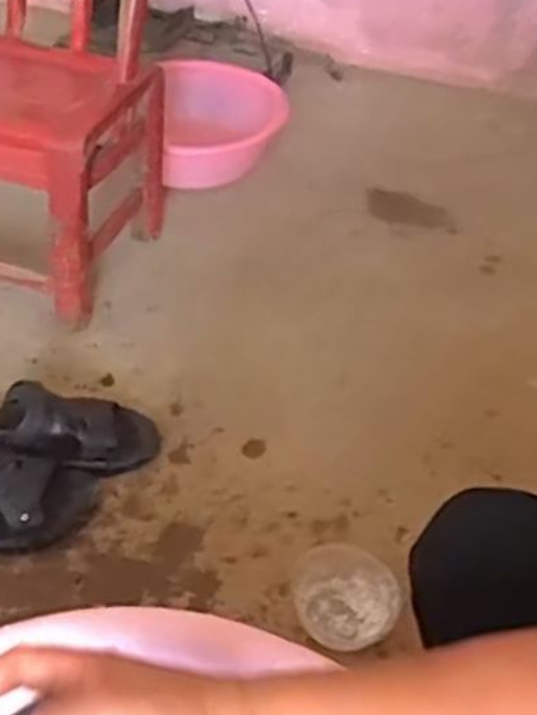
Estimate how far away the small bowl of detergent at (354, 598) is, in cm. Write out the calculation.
Opposite edges: (291, 598), (403, 598)
Physical span ≈ 11.9 cm
Apparent span = 403 - 291 = 112 px
Focal length ≈ 870 px
Depth = focal length * physical span / apparent span = 870 * 11.9 / 112 = 92.4 cm
